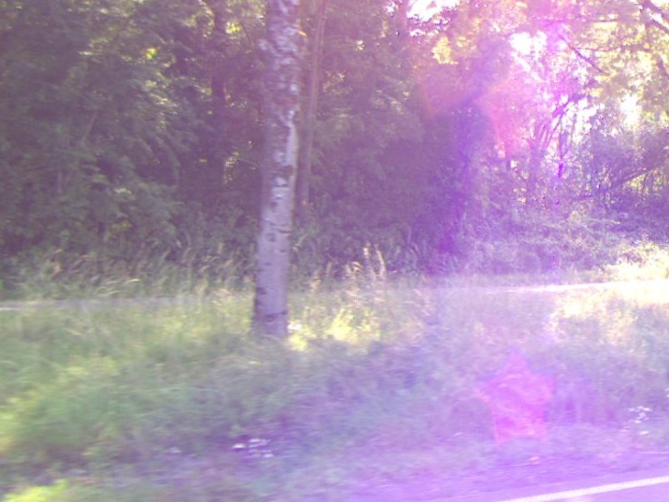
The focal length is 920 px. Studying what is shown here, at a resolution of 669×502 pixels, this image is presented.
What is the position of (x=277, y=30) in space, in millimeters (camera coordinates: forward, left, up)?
(10344, 585, 2296)

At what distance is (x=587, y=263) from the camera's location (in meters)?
25.7

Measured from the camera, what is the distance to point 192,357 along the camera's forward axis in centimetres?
856

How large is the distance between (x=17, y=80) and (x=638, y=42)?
1240 cm

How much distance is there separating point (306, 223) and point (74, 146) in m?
4.71

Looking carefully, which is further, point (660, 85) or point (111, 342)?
point (660, 85)

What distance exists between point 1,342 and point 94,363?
143cm

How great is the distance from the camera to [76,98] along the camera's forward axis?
18.2 m

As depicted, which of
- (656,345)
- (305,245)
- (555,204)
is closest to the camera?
(656,345)

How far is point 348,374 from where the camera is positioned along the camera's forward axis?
7.53 meters

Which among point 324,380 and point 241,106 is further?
point 241,106

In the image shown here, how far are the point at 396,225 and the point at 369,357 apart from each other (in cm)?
1664

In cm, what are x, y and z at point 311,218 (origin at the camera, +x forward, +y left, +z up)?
(2186, 46, 72)

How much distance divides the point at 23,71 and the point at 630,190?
1036 inches

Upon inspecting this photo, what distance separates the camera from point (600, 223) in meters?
32.4

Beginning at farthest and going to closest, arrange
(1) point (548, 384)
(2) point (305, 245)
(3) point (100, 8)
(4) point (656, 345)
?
(2) point (305, 245)
(3) point (100, 8)
(4) point (656, 345)
(1) point (548, 384)

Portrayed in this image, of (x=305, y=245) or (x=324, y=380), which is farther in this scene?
(x=305, y=245)

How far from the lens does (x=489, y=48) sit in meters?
24.0

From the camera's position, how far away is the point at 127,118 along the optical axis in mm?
21211

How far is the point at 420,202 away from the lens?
24.4 meters

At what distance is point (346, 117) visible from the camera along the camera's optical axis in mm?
22744

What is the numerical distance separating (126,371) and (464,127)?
56.5ft

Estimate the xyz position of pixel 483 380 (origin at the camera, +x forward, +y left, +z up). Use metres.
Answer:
(7.97, -1.28, -1.09)
